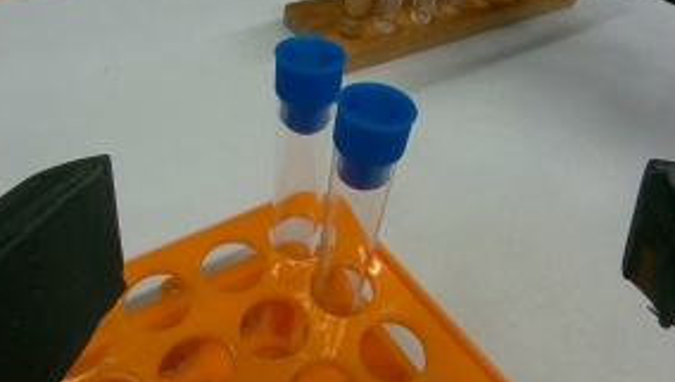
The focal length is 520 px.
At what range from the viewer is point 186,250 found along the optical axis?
0.494 ft

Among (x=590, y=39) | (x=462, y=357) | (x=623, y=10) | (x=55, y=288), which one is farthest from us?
(x=623, y=10)

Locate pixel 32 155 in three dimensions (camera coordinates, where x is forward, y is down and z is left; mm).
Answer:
(233, -17, 141)

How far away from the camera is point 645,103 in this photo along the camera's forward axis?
0.331 m

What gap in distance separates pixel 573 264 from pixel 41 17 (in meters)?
0.332

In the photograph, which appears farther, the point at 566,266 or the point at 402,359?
the point at 566,266

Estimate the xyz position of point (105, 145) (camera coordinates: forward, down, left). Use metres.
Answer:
(0.243, -0.022, 0.111)

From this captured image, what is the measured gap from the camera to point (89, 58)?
0.289 metres

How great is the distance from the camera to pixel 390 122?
102mm

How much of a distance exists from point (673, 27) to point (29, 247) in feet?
1.619

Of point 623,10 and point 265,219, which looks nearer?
point 265,219

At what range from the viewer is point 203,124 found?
263 millimetres

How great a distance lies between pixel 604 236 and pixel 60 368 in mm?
240

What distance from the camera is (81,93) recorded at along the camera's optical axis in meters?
0.267

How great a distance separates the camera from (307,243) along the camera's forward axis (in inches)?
6.07

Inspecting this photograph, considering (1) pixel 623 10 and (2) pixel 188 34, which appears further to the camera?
(1) pixel 623 10

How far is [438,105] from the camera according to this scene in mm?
300

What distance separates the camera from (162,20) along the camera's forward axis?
327mm

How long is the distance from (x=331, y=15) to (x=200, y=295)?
0.773ft

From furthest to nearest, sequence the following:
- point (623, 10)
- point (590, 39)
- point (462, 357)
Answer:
1. point (623, 10)
2. point (590, 39)
3. point (462, 357)

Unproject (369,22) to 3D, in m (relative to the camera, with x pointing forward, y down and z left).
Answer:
(0.326, -0.109, -0.021)

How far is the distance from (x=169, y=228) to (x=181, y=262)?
0.239 ft
